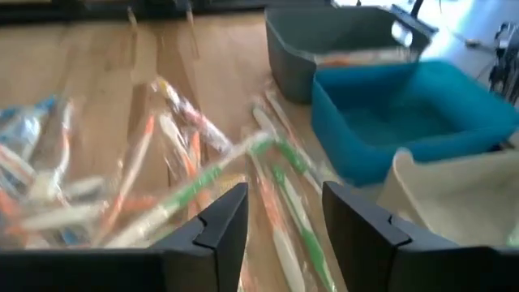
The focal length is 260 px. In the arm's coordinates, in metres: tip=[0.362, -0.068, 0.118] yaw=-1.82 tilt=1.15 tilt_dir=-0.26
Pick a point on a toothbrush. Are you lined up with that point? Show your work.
Toothbrush: pixel (290, 197)
Spot straight below the gripper: (276, 288)
Offset right in the picture ≈ 0.015 m
Offset up in the picture ≈ 0.077 m
Picture right, in the arm's axes = (cos(yaw), sin(yaw)) = (cos(-1.82), sin(-1.82)) = (-0.247, -0.969)
Picture up, in the arm's axes = (-sin(yaw), cos(yaw)) = (0.969, -0.247)
Move = offset right · picture right + offset up · picture up = 0.015 · (-0.247, -0.969) + 0.077 · (0.969, -0.247) = (0.071, -0.034) m
New position = tip + move = (0.362, -0.068) + (0.071, -0.034) = (0.433, -0.102) m
Distance to move = √(0.071² + (-0.034)²) = 0.079 m
Lined up (within 0.02 m)? 0.079 ≥ 0.02, so no
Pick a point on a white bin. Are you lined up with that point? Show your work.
White bin: pixel (455, 195)
Spot straight below the gripper: (276, 288)
Offset right in the picture ≈ 0.182 m
Offset up in the picture ≈ 0.085 m
Picture right, in the arm's axes = (cos(yaw), sin(yaw)) = (cos(-1.82), sin(-1.82)) = (-0.247, -0.969)
Picture up, in the arm's axes = (-sin(yaw), cos(yaw)) = (0.969, -0.247)
Move = offset right · picture right + offset up · picture up = 0.182 · (-0.247, -0.969) + 0.085 · (0.969, -0.247) = (0.037, -0.197) m
New position = tip + move = (0.362, -0.068) + (0.037, -0.197) = (0.399, -0.265) m
Distance to move = √(0.037² + (-0.197)²) = 0.200 m
Lined up (within 0.02 m)? 0.200 ≥ 0.02, so no
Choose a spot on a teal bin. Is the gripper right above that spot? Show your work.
Teal bin: pixel (415, 106)
Spot straight below the gripper: (276, 288)
Offset right in the picture ≈ 0.196 m
Offset up in the picture ≈ 0.225 m
Picture right, in the arm's axes = (cos(yaw), sin(yaw)) = (cos(-1.82), sin(-1.82)) = (-0.247, -0.969)
Picture up, in the arm's axes = (-sin(yaw), cos(yaw)) = (0.969, -0.247)
Move = offset right · picture right + offset up · picture up = 0.196 · (-0.247, -0.969) + 0.225 · (0.969, -0.247) = (0.170, -0.245) m
New position = tip + move = (0.362, -0.068) + (0.170, -0.245) = (0.532, -0.313) m
Distance to move = √(0.170² + (-0.245)²) = 0.298 m
Lined up (within 0.02 m)? 0.298 ≥ 0.02, so no
